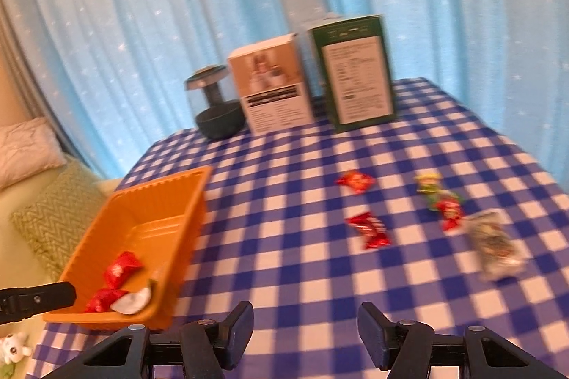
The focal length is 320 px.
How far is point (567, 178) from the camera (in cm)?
82.4
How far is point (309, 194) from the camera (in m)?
0.45
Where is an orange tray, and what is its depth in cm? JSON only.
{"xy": [154, 219], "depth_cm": 50.6}
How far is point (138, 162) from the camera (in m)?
0.76
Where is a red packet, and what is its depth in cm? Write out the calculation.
Location: (375, 234)
Opposite edges: (358, 214), (381, 246)
Apparent span = sqrt((381 - 358)^2 + (246 - 214)^2) = 39 px
True span: about 4.7 cm
Distance from the camera = focal length * true span / apparent span = 320 * 4.7 / 39 = 38.6 cm
